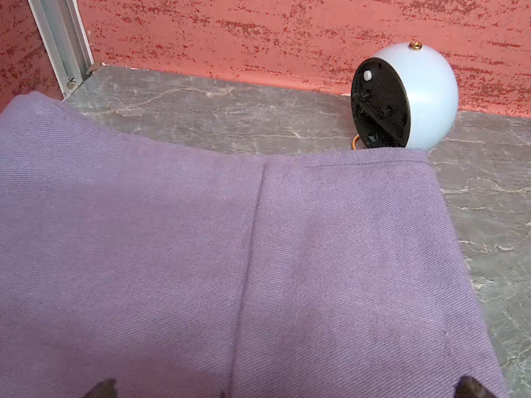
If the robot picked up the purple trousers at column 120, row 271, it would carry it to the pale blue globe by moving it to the right in the frame.
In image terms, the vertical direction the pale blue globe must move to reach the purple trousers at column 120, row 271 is down.
